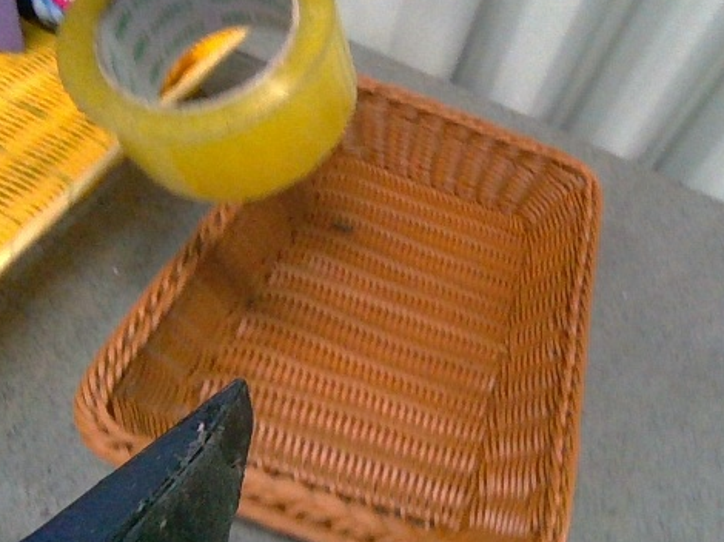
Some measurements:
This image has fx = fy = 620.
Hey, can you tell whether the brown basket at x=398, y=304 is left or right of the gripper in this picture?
left

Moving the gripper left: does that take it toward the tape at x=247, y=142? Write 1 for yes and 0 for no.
1

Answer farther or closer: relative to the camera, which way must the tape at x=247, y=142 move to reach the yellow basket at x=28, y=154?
farther

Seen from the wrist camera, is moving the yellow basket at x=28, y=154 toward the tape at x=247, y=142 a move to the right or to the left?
right

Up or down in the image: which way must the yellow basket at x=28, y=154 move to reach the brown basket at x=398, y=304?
down

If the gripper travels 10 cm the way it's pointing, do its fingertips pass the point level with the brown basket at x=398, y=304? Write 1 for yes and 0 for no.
0

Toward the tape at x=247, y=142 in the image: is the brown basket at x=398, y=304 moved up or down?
up

